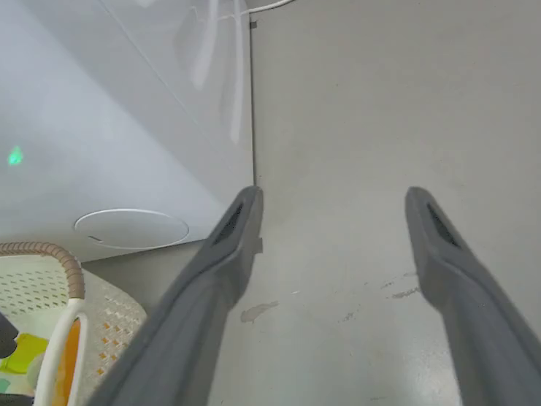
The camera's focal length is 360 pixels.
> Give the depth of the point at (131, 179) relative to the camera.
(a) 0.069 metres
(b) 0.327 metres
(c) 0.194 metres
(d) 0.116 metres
b
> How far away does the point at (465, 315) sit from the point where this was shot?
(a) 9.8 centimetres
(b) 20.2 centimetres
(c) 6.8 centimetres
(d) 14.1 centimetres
c
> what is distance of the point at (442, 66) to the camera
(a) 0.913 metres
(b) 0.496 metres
b
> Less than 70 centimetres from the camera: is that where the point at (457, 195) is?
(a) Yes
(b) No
a
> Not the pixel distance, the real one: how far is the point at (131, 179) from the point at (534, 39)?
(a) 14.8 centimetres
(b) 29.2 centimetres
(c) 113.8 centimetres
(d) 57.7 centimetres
d
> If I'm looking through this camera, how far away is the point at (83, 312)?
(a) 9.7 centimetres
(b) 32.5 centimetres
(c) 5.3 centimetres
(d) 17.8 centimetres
b
